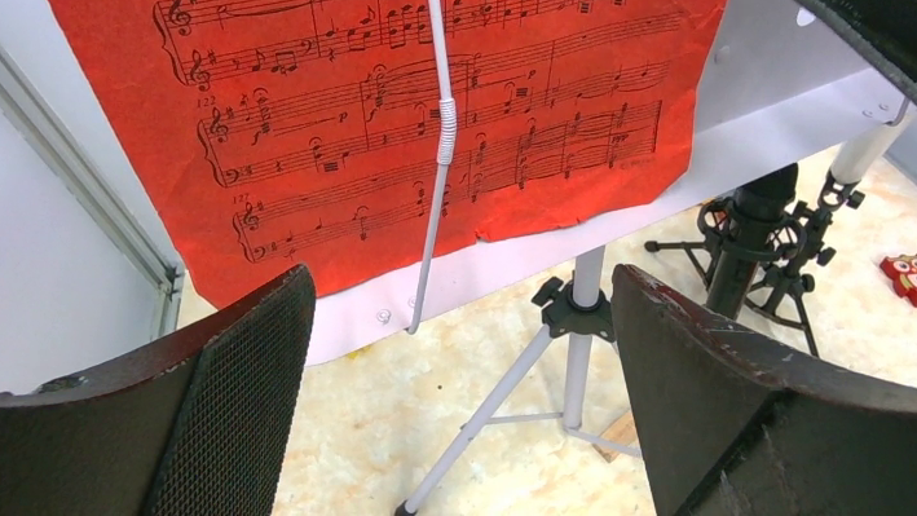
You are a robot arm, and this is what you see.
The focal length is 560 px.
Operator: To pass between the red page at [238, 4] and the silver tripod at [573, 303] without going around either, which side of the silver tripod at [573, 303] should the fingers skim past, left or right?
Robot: left
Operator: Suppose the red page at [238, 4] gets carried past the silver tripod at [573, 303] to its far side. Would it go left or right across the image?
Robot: right
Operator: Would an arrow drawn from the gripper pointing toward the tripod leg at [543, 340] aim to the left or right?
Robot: right
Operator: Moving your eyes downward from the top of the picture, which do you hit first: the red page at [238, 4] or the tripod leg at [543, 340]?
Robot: the red page
